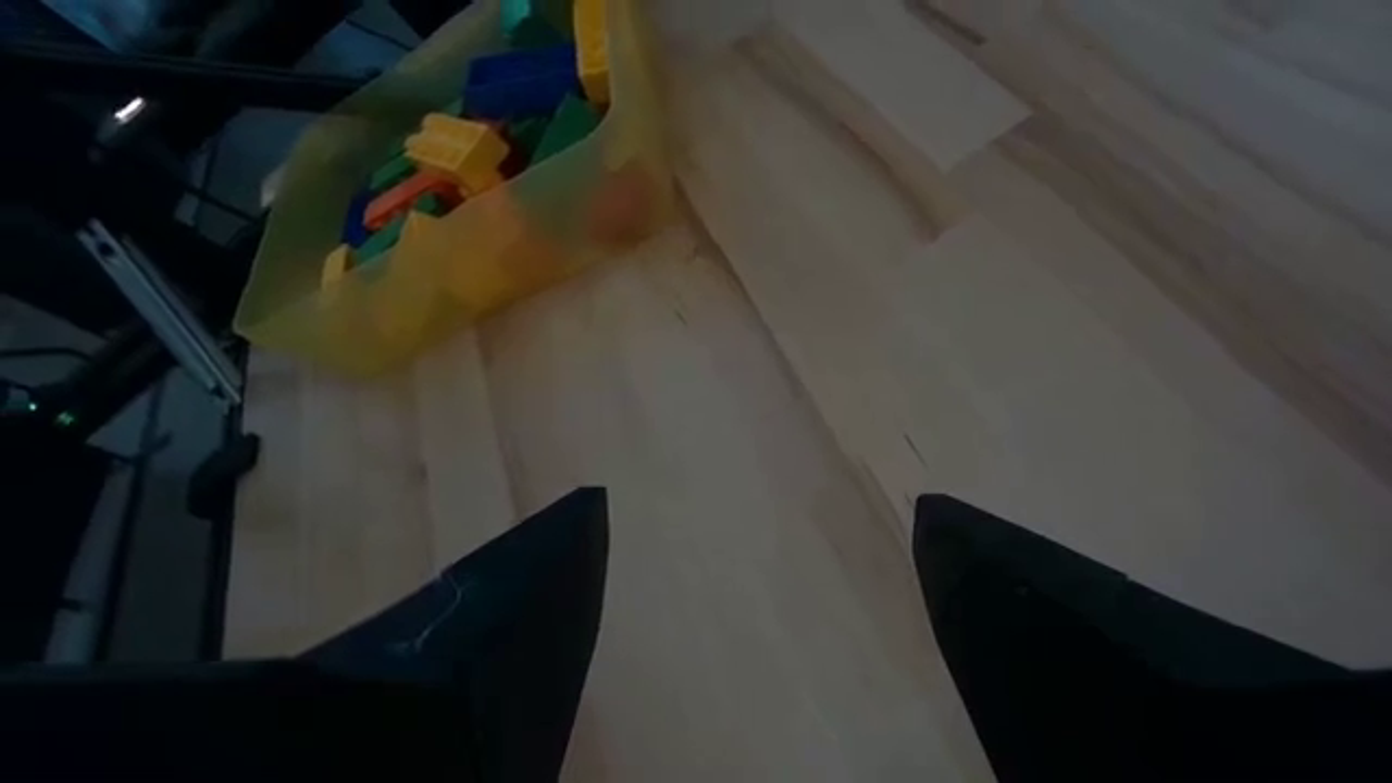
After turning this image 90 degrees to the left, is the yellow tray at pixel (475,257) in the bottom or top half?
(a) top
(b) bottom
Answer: b
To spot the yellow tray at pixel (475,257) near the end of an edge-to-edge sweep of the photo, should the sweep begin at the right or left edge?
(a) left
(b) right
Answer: b
